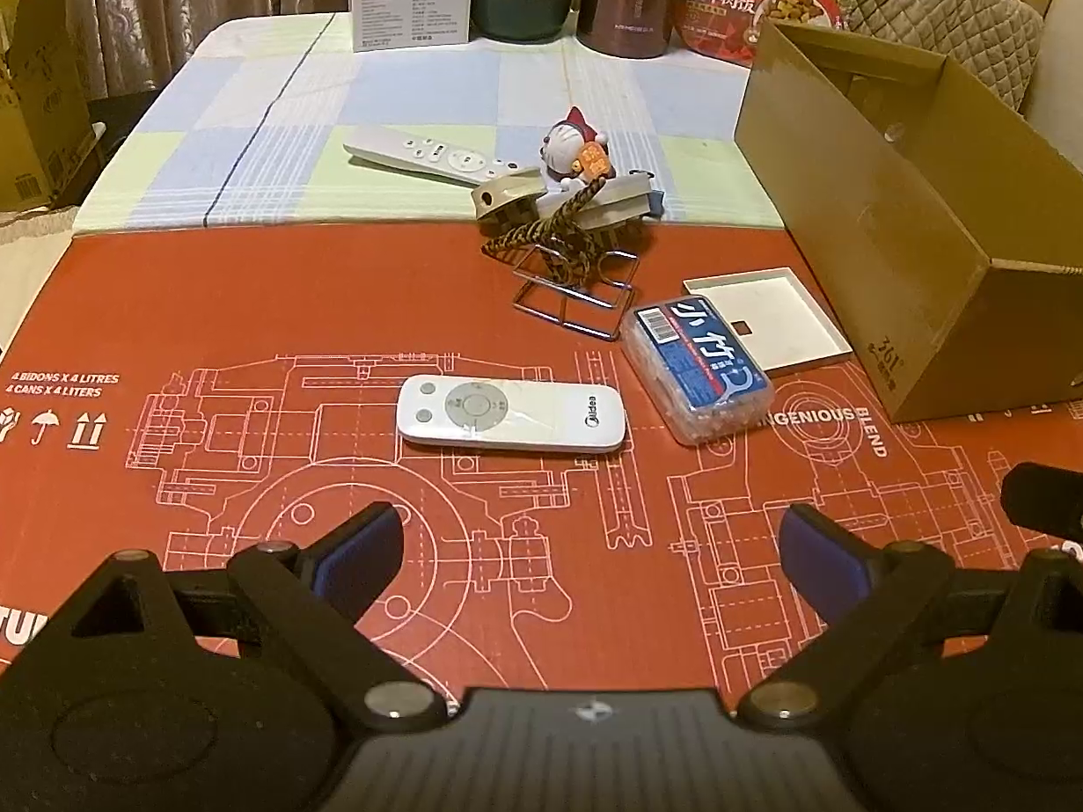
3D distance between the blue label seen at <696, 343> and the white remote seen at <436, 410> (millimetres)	145
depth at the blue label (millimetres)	362
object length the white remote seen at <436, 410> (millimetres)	118
